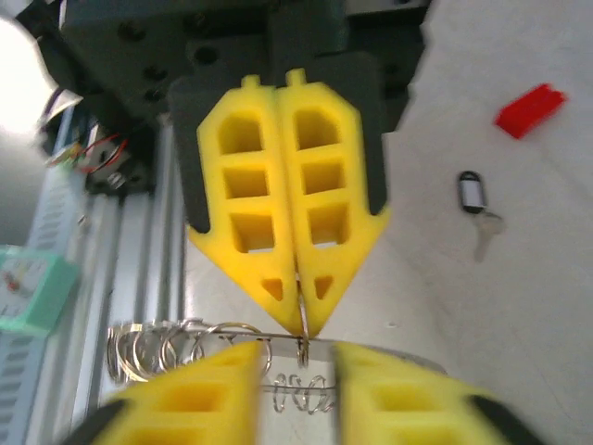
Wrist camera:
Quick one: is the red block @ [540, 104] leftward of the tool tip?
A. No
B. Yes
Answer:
A
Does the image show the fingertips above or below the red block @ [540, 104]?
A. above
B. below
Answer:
B
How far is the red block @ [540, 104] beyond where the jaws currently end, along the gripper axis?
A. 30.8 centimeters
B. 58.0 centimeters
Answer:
A
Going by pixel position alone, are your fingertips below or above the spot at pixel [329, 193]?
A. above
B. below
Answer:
B
